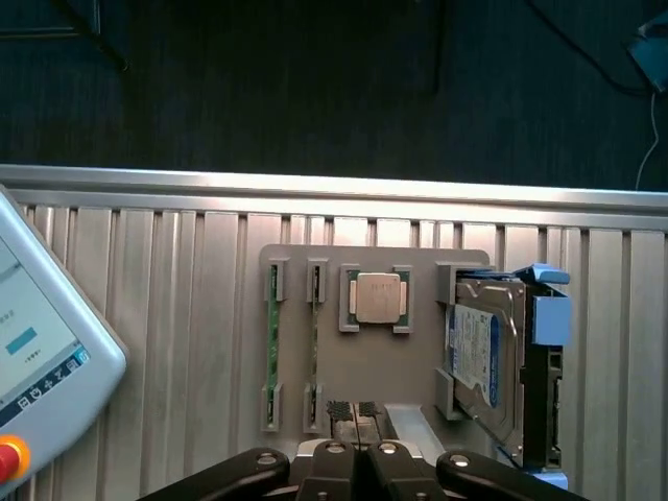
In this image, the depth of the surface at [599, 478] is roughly 38 centimetres.
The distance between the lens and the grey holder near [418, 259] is 37 centimetres.
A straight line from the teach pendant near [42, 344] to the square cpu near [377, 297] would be 28 centimetres long.
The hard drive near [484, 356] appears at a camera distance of 27 centimetres.
